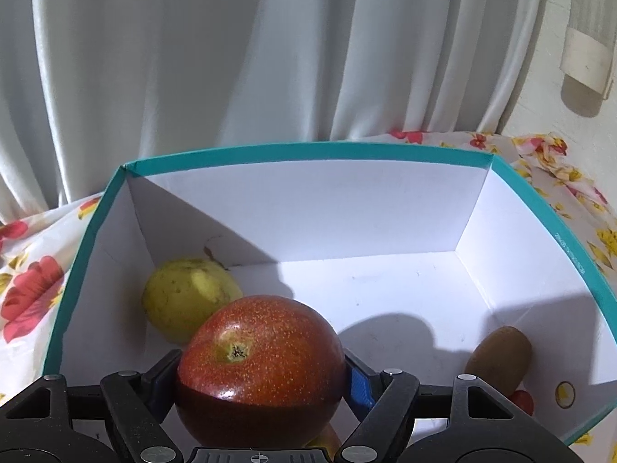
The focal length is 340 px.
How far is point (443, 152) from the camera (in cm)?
21.4
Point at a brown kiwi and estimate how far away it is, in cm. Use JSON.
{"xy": [501, 355], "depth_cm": 18.1}
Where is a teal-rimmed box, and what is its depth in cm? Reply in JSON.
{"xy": [303, 148], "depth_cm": 21.3}
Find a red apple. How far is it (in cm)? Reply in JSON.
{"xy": [257, 360], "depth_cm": 10.4}
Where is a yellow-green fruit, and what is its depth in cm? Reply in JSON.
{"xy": [184, 291], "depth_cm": 20.3}
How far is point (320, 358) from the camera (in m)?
0.11
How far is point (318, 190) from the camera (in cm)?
23.6
